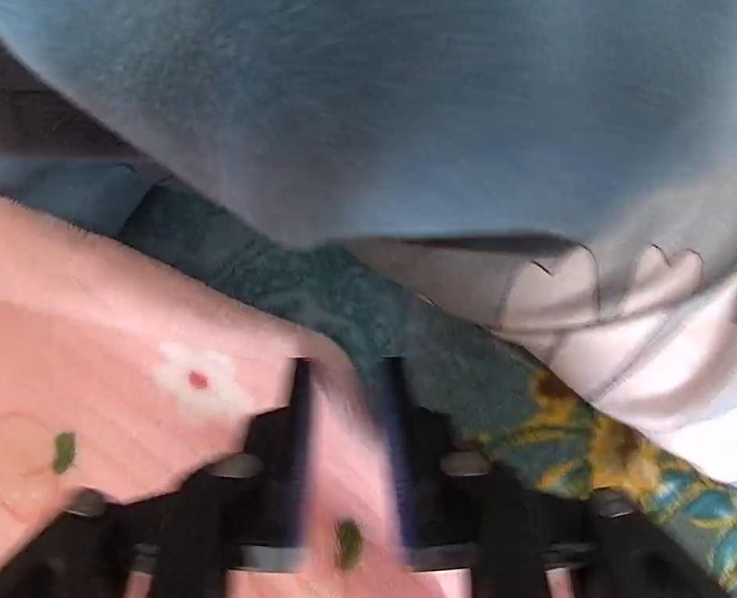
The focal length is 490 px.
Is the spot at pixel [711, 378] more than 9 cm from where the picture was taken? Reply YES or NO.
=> YES
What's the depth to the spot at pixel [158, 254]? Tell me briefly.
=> Roughly 17 cm.
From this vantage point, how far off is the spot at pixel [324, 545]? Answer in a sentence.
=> The spot at pixel [324, 545] sits about 16 cm away.
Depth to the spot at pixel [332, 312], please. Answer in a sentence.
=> Its depth is about 17 cm.
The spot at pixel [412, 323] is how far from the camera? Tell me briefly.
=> Maybe 17 cm.
